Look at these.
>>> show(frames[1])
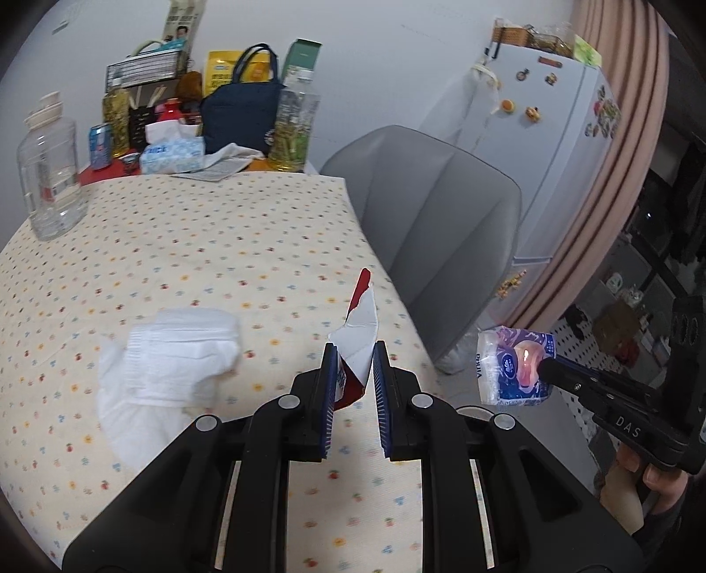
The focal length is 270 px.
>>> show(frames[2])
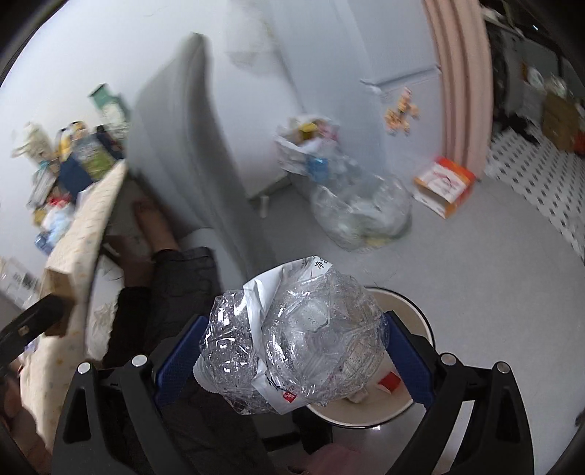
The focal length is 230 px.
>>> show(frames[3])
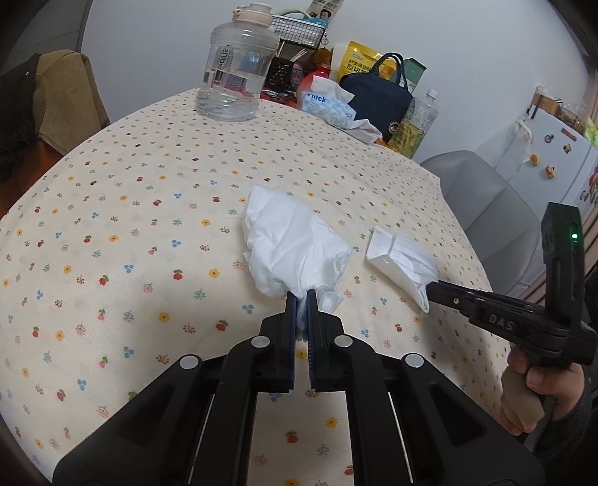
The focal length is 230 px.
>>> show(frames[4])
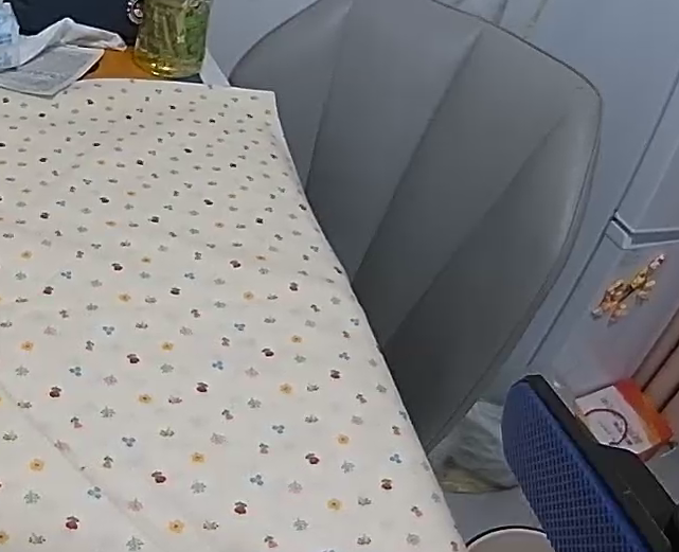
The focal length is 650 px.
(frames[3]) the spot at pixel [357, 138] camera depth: 51.0 centimeters
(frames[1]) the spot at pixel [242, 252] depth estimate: 31.0 centimeters
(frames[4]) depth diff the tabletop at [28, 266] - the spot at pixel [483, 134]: -30.5 centimeters
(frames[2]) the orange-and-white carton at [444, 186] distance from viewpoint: 77.6 centimeters
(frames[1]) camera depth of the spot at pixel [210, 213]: 35.5 centimeters
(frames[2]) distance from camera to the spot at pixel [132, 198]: 52.9 centimeters
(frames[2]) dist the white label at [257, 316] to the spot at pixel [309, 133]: 99.8 centimeters
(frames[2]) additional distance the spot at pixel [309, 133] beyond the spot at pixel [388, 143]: 23.9 centimeters
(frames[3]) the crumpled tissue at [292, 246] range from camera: 13.4 centimeters
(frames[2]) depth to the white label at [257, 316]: 9.6 centimeters
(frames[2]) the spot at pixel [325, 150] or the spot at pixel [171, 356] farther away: The spot at pixel [325, 150]
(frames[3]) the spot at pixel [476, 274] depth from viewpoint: 29.0 centimeters
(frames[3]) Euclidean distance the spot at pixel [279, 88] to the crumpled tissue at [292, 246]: 77.5 centimeters
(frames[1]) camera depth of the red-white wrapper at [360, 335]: 12.7 centimeters
